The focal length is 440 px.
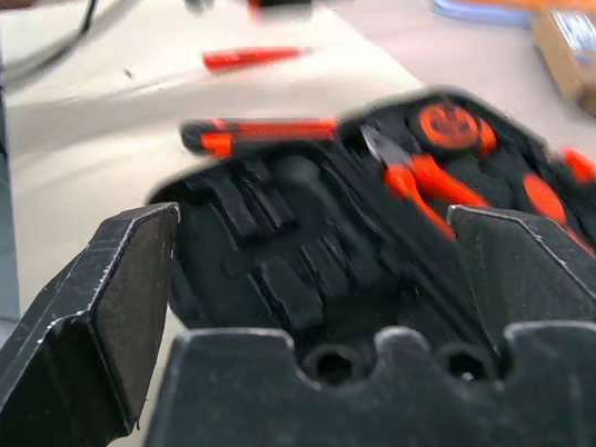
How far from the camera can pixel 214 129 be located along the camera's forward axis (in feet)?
1.14

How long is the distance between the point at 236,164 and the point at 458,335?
0.18 metres

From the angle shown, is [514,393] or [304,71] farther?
[304,71]

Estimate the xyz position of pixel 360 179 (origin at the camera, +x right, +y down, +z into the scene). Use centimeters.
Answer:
(4.4, -3.1, 30.6)

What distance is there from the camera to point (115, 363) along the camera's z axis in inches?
2.48

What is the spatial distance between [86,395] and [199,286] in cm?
20.5

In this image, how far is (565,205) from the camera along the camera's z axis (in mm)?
288

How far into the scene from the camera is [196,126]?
35.0 cm

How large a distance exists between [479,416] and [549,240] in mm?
38

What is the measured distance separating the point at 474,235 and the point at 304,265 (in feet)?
0.59

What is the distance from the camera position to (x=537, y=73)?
1.270 ft

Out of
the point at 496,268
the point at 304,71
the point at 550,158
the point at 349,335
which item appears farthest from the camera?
the point at 304,71

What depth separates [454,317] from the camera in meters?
0.24

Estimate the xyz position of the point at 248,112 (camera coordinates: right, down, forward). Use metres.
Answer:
(-0.042, -0.096, 0.375)

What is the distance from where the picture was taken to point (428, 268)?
10.17 inches

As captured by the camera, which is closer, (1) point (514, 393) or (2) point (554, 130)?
(1) point (514, 393)

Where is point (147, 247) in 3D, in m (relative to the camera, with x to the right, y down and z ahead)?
(-0.027, 0.004, 0.079)

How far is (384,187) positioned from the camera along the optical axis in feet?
0.99

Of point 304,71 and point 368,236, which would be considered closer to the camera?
point 368,236

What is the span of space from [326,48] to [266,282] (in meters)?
0.28

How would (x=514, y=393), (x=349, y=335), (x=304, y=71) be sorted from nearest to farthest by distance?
(x=514, y=393)
(x=349, y=335)
(x=304, y=71)

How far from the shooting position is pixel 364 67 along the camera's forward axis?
16.12 inches

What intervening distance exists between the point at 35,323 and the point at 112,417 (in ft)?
0.06
